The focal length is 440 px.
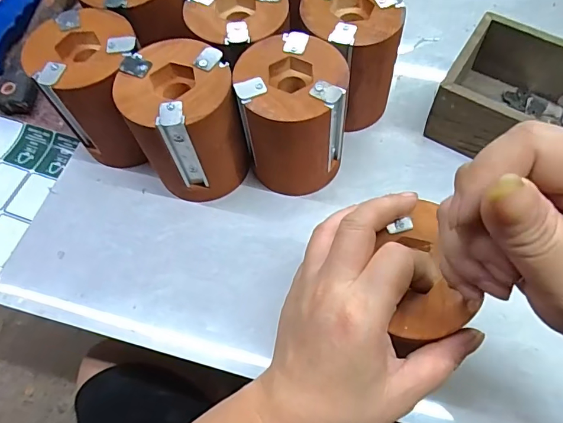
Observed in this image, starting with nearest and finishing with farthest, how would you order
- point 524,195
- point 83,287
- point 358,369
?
point 524,195, point 358,369, point 83,287

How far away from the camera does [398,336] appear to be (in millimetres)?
216

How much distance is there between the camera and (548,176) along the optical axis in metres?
0.137

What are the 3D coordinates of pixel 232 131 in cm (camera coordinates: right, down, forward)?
(-3.6, -5.9, 32.1)

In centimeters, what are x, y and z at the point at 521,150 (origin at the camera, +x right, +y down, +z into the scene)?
(7.8, -2.0, 13.7)

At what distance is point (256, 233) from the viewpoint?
1.181ft

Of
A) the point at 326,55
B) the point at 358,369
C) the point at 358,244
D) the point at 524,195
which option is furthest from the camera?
the point at 326,55

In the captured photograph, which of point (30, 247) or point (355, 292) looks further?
point (30, 247)

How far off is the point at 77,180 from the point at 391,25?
0.289m

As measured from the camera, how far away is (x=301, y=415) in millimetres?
201

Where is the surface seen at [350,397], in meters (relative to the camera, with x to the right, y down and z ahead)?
(0.032, 0.085, 0.197)

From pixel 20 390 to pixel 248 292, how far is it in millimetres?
883

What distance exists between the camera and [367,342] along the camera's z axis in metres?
0.195

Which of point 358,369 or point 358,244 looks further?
point 358,244

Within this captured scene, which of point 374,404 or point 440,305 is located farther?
point 440,305

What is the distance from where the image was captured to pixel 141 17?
35.3 cm

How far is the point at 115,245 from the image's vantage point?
1.185ft

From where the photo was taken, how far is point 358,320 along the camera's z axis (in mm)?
196

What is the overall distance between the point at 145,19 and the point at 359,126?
0.197m

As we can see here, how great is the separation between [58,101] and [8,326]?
3.101 feet

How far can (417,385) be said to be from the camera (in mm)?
206

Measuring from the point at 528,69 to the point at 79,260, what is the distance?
0.418 m

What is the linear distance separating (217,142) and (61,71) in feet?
0.388
